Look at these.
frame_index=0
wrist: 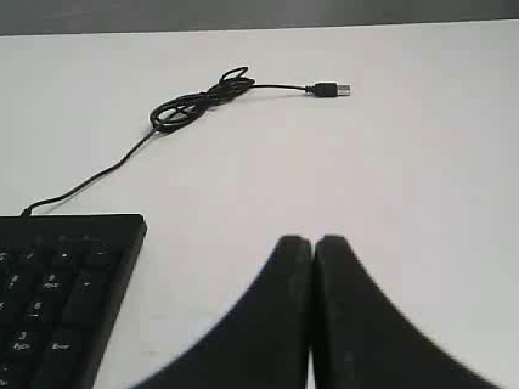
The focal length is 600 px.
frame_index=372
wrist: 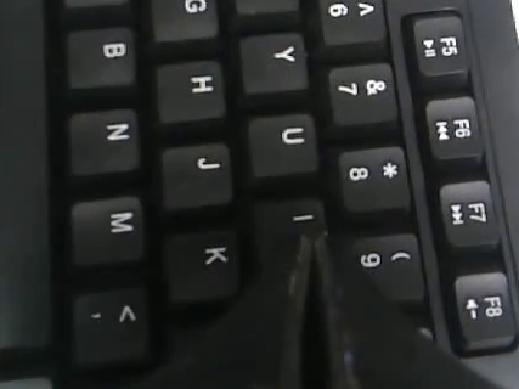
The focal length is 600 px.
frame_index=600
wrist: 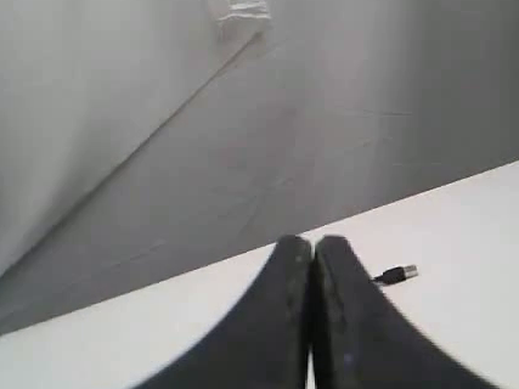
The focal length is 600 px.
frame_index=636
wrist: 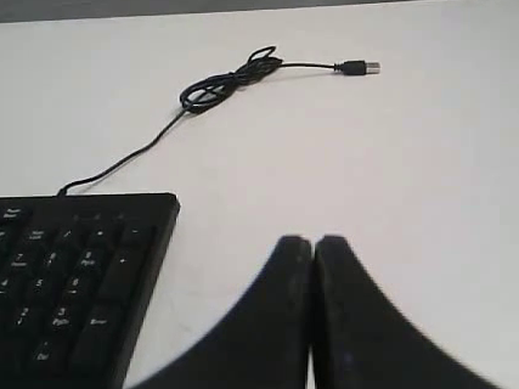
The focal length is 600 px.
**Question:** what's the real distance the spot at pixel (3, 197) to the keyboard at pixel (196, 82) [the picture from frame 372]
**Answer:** 1.9 inches

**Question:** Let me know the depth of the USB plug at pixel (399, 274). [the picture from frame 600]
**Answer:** 20.9 inches

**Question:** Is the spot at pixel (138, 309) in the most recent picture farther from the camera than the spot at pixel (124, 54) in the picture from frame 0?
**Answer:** no

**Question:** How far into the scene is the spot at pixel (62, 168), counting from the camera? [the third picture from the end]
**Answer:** 5.3 inches

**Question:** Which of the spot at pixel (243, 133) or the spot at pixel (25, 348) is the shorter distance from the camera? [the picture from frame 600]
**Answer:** the spot at pixel (25, 348)

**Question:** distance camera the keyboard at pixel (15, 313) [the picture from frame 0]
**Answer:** 12.1 inches

